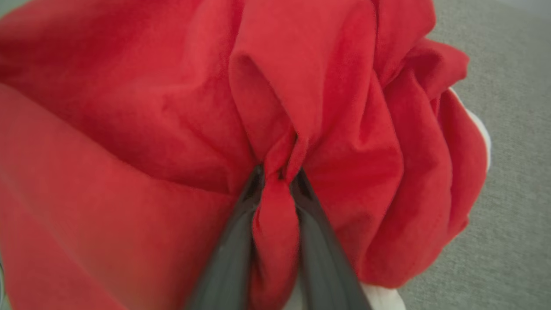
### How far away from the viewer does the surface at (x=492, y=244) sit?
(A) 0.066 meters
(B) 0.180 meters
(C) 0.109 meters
C

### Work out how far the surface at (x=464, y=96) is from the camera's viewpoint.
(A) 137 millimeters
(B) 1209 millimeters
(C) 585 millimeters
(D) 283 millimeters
A

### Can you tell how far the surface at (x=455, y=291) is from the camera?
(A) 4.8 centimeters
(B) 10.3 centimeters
B

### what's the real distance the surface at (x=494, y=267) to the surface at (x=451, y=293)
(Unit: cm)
2.8 centimeters

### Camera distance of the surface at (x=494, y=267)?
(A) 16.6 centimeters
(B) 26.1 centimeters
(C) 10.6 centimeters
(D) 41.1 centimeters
C

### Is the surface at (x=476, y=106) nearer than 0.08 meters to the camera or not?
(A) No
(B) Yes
A

